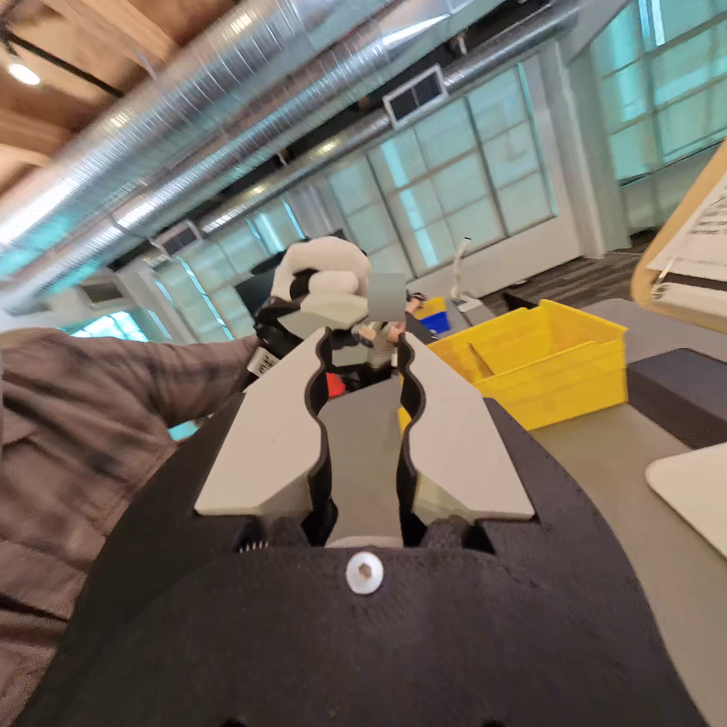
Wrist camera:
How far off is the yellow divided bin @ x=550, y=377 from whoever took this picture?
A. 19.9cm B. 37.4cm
B
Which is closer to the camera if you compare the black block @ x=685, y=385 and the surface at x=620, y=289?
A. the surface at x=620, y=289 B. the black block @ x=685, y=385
B
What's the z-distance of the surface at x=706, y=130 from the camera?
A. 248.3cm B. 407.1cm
B
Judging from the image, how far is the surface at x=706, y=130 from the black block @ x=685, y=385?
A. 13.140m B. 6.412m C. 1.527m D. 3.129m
B
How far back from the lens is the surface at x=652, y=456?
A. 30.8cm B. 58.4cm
A
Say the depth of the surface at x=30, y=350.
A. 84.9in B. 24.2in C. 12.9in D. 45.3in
C
